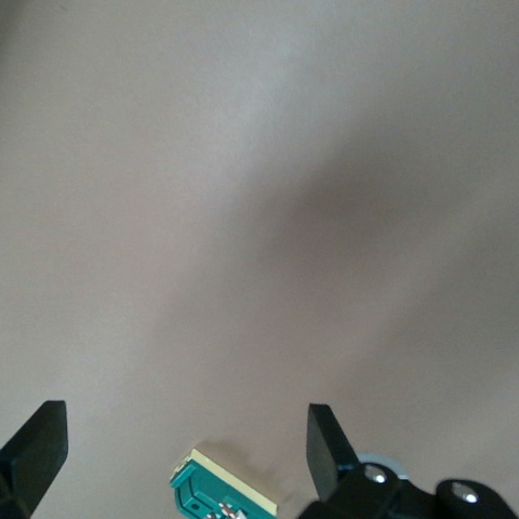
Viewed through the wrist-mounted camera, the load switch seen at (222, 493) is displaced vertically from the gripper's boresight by 8.8 inches down.
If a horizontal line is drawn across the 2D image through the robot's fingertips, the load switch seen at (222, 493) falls below it.
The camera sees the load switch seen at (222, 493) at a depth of 17.7 inches.
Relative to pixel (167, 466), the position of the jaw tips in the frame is higher.
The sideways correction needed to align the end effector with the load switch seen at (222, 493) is 0.7 inches right.
